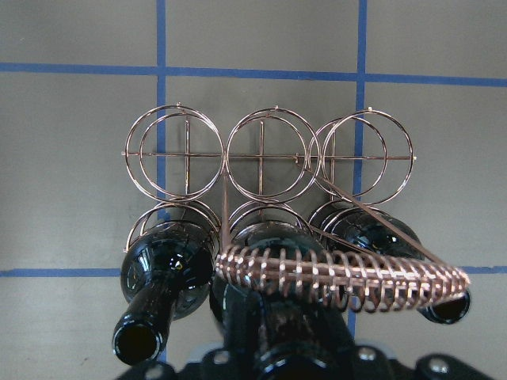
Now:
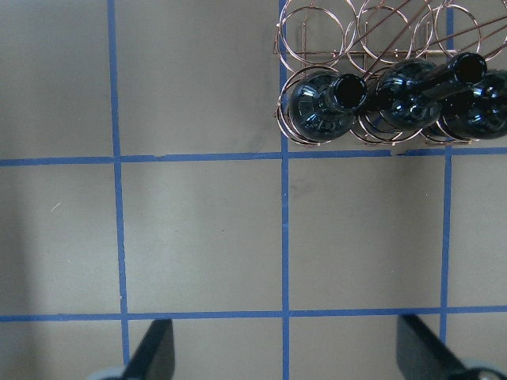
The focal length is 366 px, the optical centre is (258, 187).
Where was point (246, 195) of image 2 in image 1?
[115, 317]
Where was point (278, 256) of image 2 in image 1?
out of view
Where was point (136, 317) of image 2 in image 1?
out of view
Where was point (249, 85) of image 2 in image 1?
[120, 188]
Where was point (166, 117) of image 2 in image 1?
[15, 224]
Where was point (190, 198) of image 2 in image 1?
[45, 320]
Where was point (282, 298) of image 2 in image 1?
out of view
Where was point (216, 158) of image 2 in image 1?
[78, 274]
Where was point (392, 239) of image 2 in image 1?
hidden
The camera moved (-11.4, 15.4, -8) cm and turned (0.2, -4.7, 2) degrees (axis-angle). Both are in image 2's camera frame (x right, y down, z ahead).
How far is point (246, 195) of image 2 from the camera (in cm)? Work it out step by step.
In image 1: (115, 317)
Lens distortion: small
Without the rotation = (115, 317) rotated by (-0.2, 4.7, -2) degrees = (153, 319)
Shift in y = 319 - 195 = 124 px
Pixels from centre = 319 - 187 = 132 px
Depth = (focal length * move down - pixels from centre * move ahead) / shift = (366 * 15.4 - 132 * (-8)) / 124 = (5636.4 - (-1056)) / 124 = 6692.4 / 124 = 54.0 cm
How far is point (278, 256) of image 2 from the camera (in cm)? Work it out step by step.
In image 1: out of view, so can't triangulate
Depth by eye: about 54.4 cm
